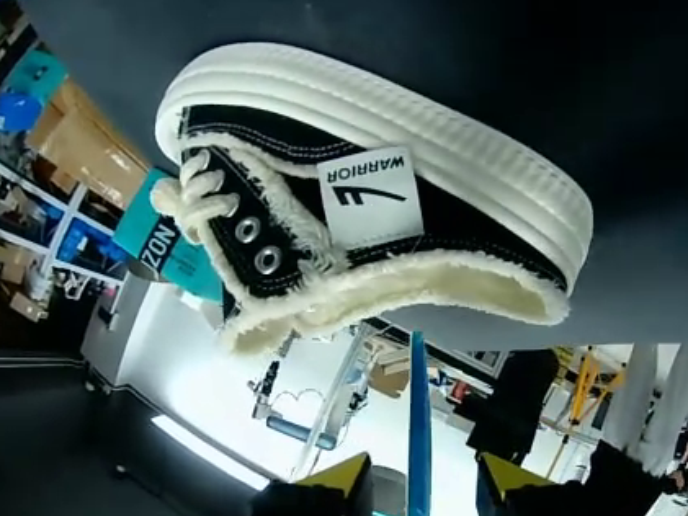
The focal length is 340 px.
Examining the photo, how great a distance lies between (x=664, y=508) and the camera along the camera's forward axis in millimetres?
1876

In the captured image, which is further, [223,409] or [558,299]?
[223,409]

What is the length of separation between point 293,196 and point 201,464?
378.7cm

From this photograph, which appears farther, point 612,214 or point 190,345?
point 190,345

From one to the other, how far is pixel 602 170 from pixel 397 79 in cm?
8.7

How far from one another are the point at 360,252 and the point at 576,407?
10.952 feet

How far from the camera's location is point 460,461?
9.160 feet

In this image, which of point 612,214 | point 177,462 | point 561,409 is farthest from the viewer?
point 177,462

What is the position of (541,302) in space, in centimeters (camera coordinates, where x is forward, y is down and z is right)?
(13.0, 1.7, 8.5)

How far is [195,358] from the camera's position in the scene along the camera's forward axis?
3.291 m

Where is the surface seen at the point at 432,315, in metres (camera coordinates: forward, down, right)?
(0.518, 0.090, 0.137)

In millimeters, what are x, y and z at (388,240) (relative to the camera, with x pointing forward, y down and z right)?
(119, -6, 15)

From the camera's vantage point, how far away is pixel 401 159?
0.120 meters

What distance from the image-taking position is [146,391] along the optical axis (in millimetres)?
3180

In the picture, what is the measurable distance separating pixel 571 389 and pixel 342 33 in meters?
3.575

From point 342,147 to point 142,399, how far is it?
160.13 inches

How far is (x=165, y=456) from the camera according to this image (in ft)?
9.330

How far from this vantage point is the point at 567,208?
112 millimetres

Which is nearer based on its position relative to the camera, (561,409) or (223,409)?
(561,409)

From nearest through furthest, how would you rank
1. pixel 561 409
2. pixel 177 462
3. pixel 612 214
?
pixel 612 214 < pixel 561 409 < pixel 177 462

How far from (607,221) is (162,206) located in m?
0.223

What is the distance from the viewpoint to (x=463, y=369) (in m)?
1.366

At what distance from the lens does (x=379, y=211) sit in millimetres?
120
